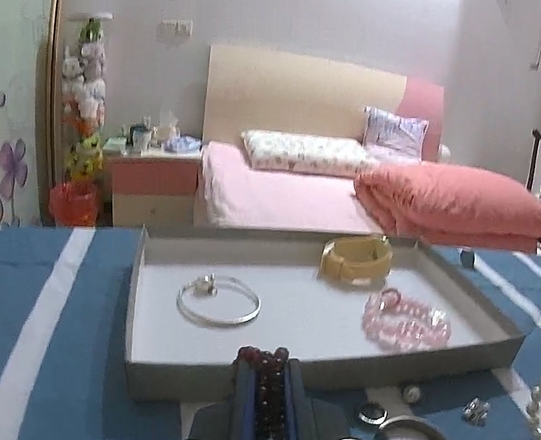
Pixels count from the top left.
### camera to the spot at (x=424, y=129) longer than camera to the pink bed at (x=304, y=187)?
yes

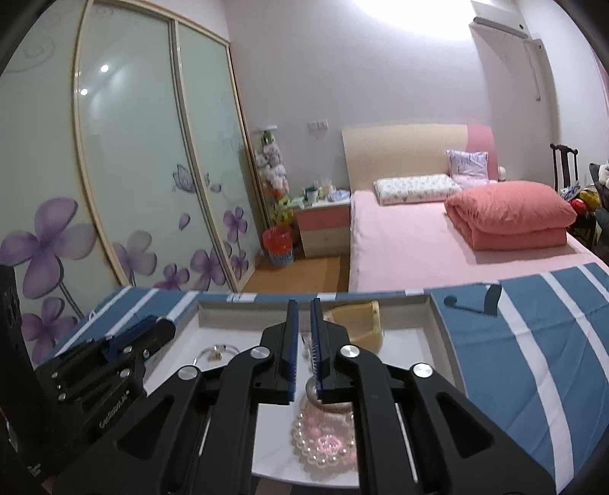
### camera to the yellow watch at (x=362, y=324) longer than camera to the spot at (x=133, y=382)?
yes

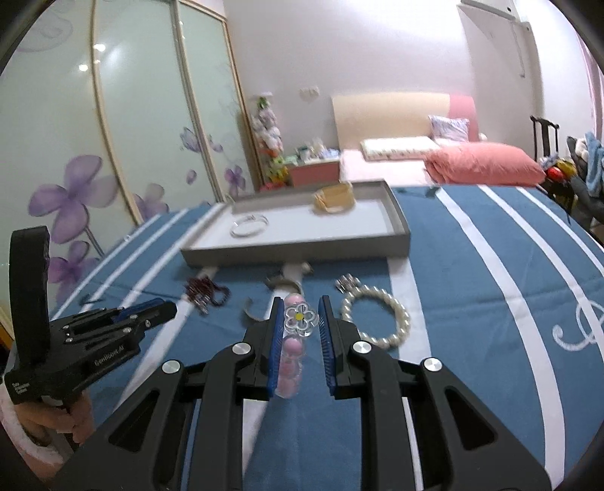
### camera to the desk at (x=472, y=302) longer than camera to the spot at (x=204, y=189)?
no

